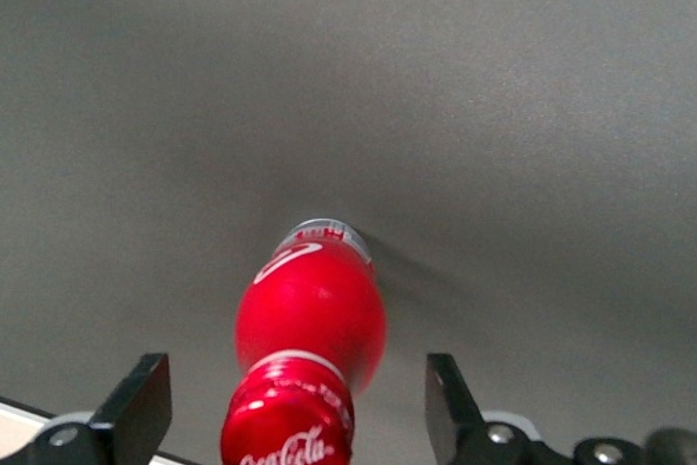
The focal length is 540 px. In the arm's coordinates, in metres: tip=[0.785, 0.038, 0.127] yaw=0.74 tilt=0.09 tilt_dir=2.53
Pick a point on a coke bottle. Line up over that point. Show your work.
Coke bottle: pixel (307, 374)
Spot straight below the gripper: (290, 370)
Error right in the image ≈ 0.008 m
Error up in the image ≈ 0.015 m
Image right, in the arm's axes = (cos(yaw), sin(yaw)) = (cos(0.74), sin(0.74)) = (0.738, 0.674)
Image up, in the arm's axes = (-sin(yaw), cos(yaw)) = (-0.674, 0.738)
Move = error right * image right + error up * image up = 0.008 * (0.738, 0.674) + 0.015 * (-0.674, 0.738) = (-0.004, 0.016) m
New position = tip + move = (0.785, 0.038) + (-0.004, 0.016) = (0.781, 0.054) m
Distance to move = sqrt((-0.004)^2 + 0.016^2) = 0.016 m
Lined up before the move (within 0.02 m)? 0.016 < 0.02, so yes
